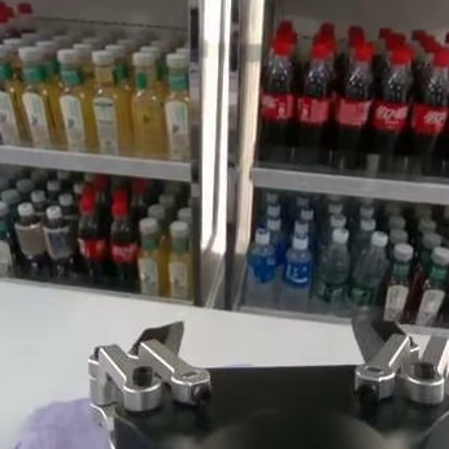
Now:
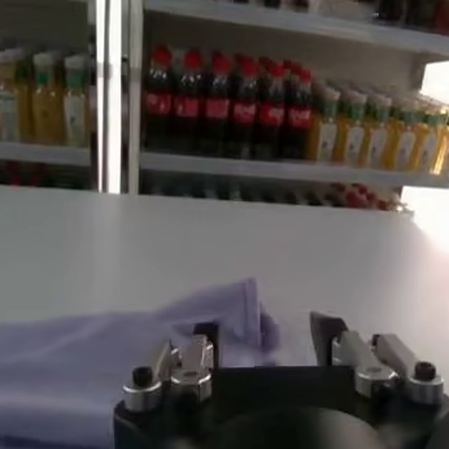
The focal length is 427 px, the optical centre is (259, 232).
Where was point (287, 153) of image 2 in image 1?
[446, 170]
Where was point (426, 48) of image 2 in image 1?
out of view
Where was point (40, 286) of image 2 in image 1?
out of view
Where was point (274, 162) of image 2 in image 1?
[426, 184]
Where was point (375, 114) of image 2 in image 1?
out of view
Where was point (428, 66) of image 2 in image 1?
out of view
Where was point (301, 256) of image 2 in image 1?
out of view
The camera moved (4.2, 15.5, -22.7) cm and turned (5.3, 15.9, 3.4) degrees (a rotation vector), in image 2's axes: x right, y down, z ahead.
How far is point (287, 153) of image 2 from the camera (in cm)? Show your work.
Same point in image 1: (446, 170)
Lens distortion: small
Without the rotation = (446, 170) rotated by (-5.3, -15.9, -3.4) degrees = (314, 207)
Disparity in y = 207 − 153 = 54 px
Pixels from centre = 207 − 232 = -25 px
Depth = (focal length × move down − pixels from centre × move ahead) / disparity = (427 × 15.5 − (-25) × (-22.7)) / 54 = (6618.5 − 567.5) / 54 = 6051 / 54 = 112.1 cm
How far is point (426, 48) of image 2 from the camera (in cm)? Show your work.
Same point in image 1: out of view, so can't triangulate
Depth by eye ≈ 110.2 cm
